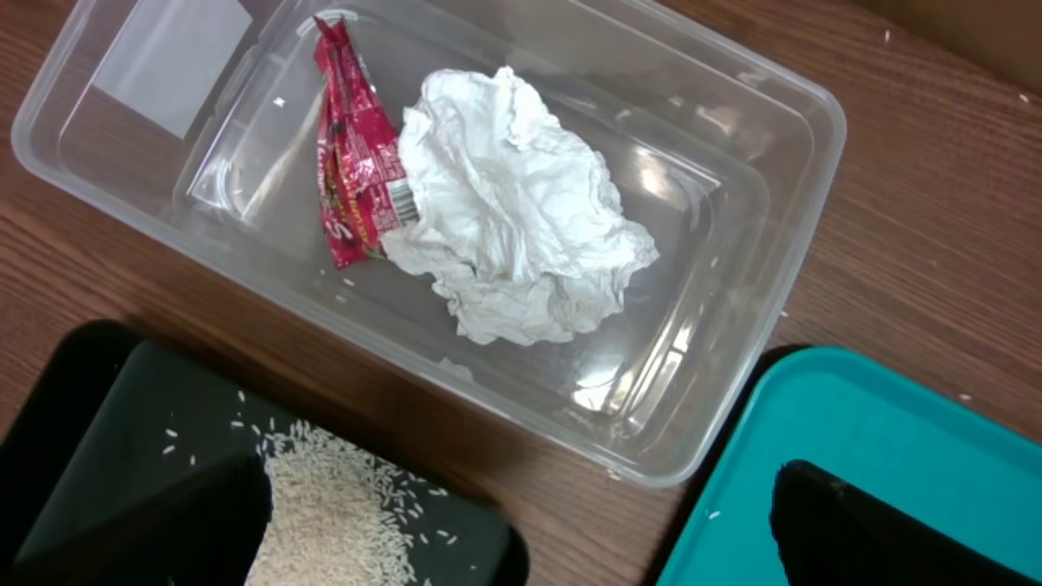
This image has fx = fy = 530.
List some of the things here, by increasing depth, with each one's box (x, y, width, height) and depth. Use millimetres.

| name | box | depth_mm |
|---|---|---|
| crumpled white tissue | [381, 67, 278, 278] | 288 |
| red snack wrapper | [314, 18, 103, 251] | 296 |
| white rice pile | [246, 422, 169, 164] | 302 |
| clear plastic container | [13, 0, 832, 487] | 305 |
| black tray | [0, 322, 529, 264] | 309 |
| turquoise plastic tray | [659, 348, 383, 238] | 313 |

